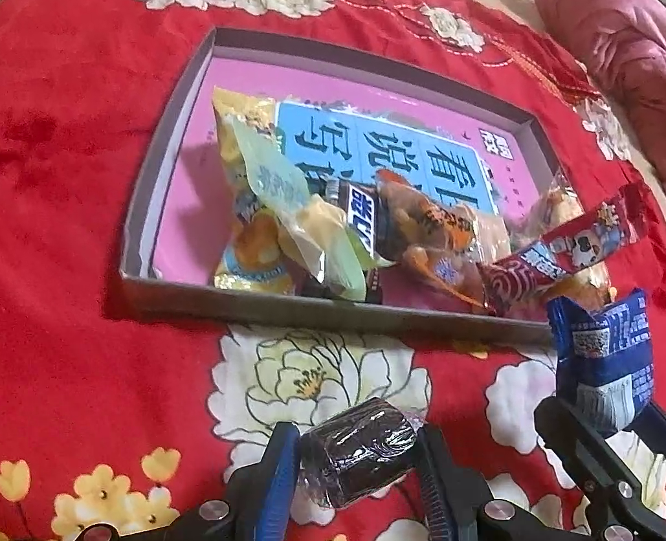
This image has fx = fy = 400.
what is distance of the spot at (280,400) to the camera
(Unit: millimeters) roughly 172 millimeters
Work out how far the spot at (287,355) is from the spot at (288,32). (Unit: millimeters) roughly 304 millimeters
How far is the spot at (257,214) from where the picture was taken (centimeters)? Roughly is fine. roughly 18 centimeters
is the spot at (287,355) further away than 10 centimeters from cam yes
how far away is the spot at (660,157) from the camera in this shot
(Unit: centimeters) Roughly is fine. roughly 53 centimeters
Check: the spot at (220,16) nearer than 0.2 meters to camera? no
